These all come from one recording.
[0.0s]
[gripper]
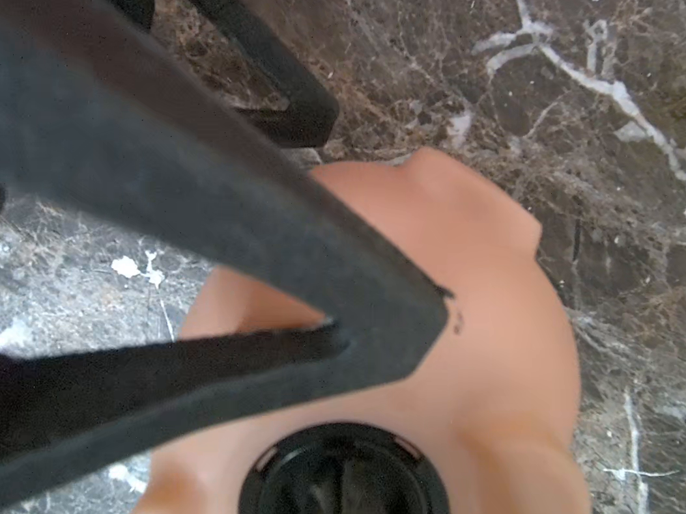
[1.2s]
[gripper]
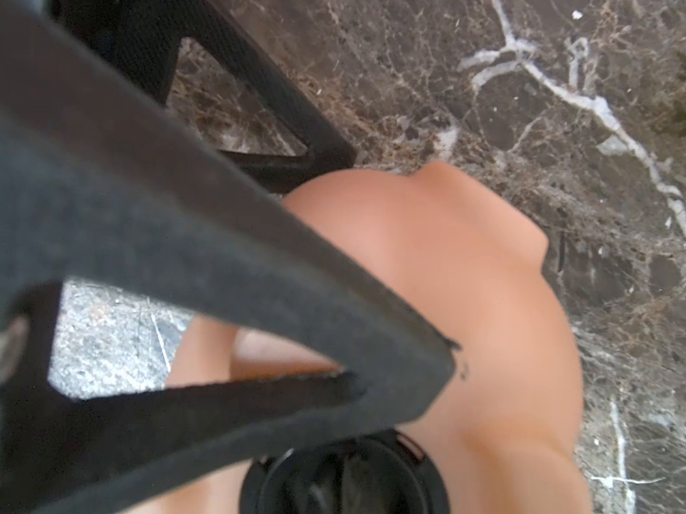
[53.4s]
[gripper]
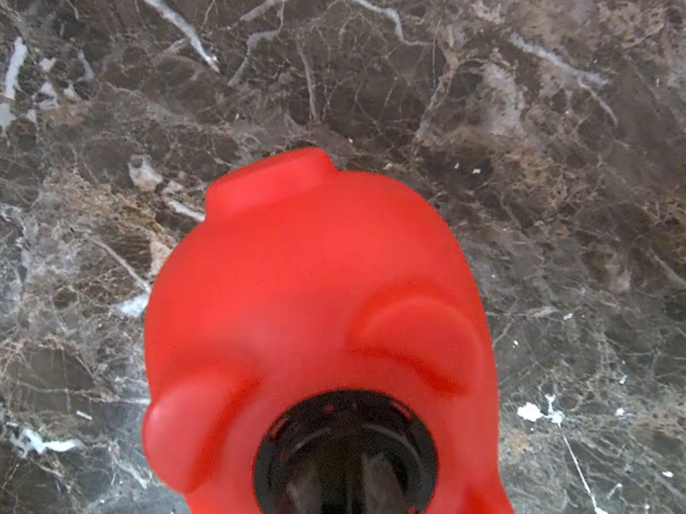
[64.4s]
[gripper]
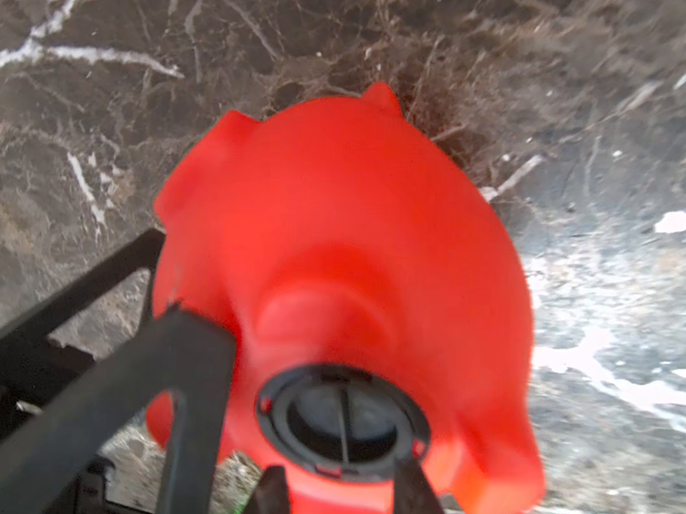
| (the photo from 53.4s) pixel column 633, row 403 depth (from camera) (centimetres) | 20.2 |
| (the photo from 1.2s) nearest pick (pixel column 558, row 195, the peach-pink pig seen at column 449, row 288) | peach-pink pig seen at column 449, row 288 |
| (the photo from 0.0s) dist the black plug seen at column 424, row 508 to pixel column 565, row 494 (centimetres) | 2.6 |
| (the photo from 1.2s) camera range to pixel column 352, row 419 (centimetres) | 7.5 |
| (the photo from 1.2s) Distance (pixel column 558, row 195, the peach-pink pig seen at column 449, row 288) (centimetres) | 12.9 |
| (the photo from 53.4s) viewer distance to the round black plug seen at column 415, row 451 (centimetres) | 10.2 |
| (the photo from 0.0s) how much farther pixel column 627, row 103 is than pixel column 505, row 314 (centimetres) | 9.6 |
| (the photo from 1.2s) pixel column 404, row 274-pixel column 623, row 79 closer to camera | pixel column 404, row 274 |
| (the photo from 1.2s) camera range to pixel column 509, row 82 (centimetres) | 18.6 |
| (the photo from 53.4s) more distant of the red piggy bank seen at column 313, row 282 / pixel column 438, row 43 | pixel column 438, row 43 |
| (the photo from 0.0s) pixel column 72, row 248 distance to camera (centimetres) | 17.7 |
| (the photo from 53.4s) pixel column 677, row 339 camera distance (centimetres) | 20.1 |
